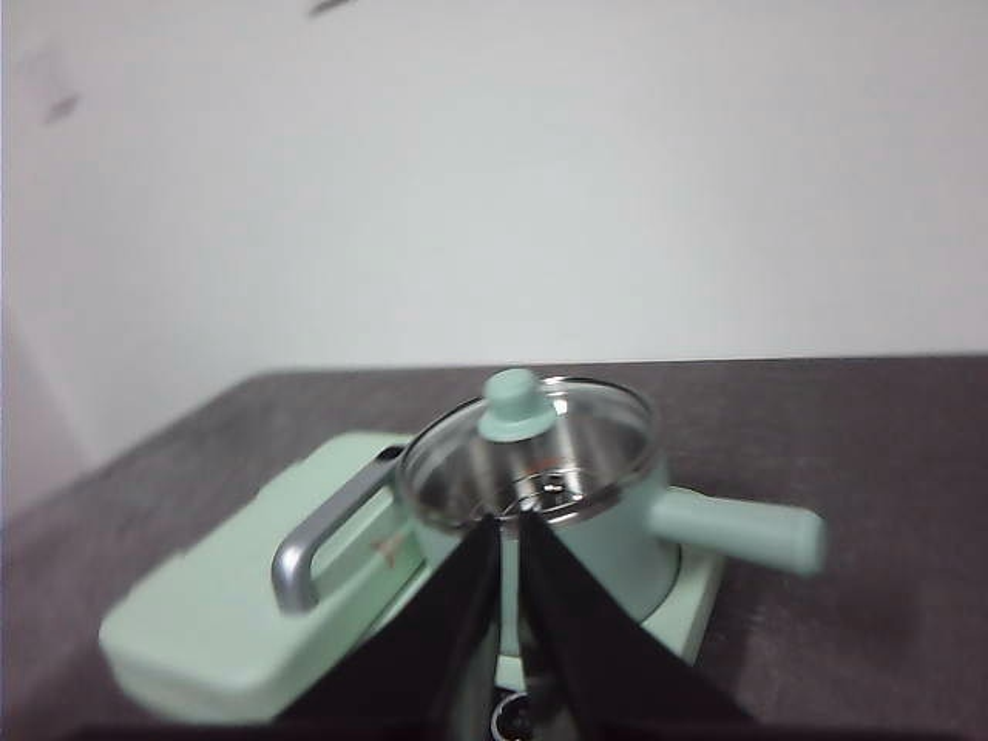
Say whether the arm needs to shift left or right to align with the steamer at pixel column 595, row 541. Right.
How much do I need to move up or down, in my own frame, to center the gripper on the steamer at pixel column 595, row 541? 138 mm down.
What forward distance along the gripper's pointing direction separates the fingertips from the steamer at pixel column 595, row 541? 193 mm.
